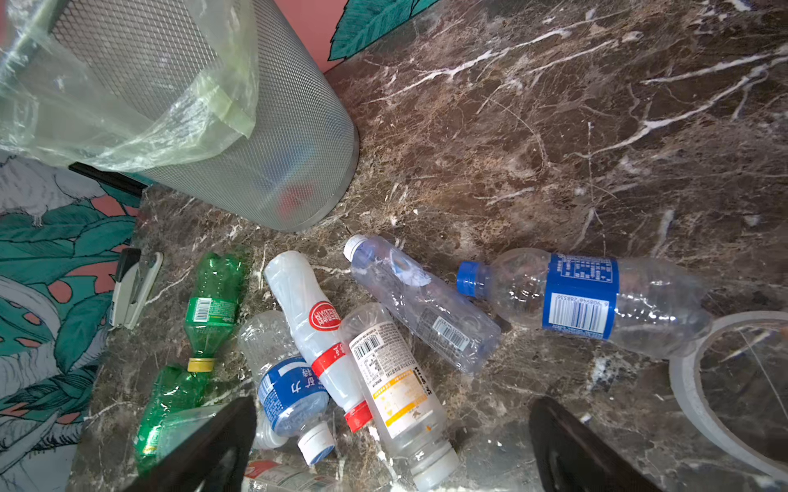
True or false: from the camera, it is false that the blue-capped bottle at (630, 301) is right of the white bottle at (310, 313)? false
Sorting the white bottle at (310, 313) and the blue-capped bottle at (630, 301) by pixel x in ascending order, which comes first, the blue-capped bottle at (630, 301) or the white bottle at (310, 313)? the white bottle
Quick one, camera's view: which side of the labelled bottle at (436, 313) is farther from the gripper, left or right? right
Would the labelled bottle at (436, 313) survive a crop that discards everything to the left of the gripper? yes
